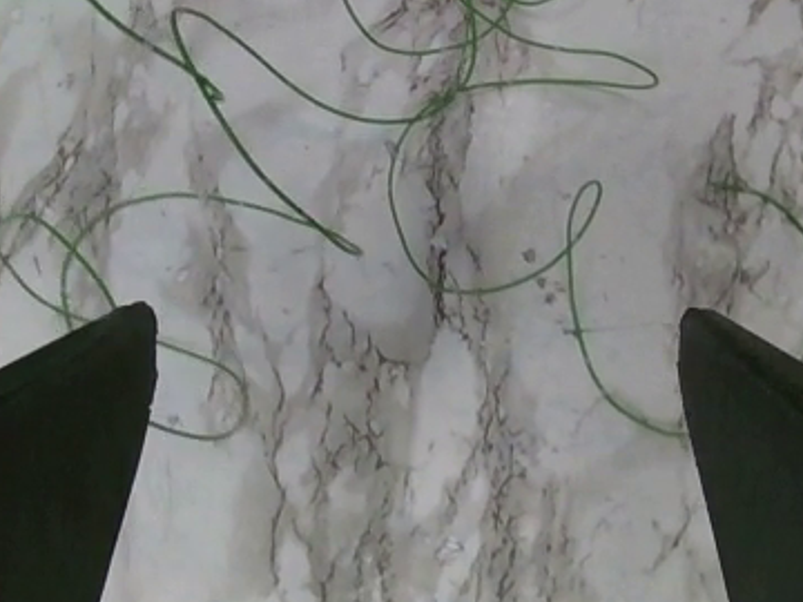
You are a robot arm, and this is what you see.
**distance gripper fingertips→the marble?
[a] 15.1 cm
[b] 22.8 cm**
b

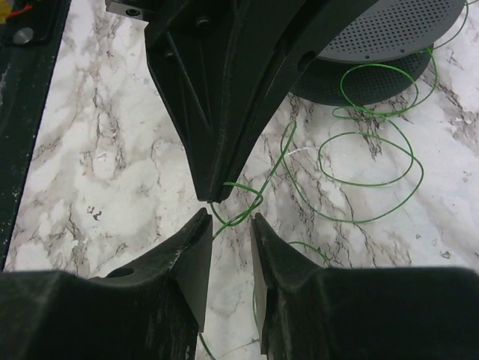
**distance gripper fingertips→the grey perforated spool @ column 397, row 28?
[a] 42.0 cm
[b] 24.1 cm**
b

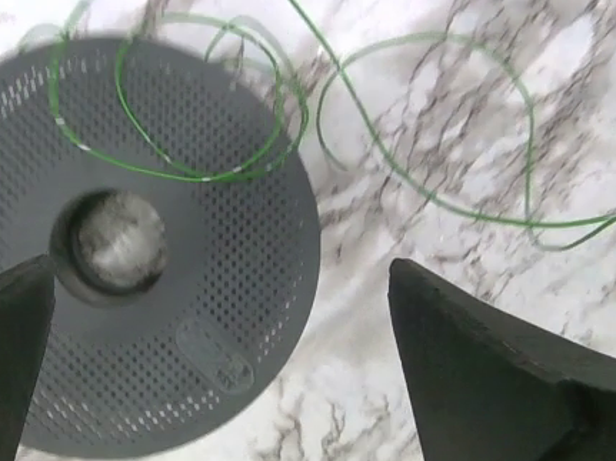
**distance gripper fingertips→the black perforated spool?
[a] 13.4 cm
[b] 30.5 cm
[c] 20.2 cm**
a

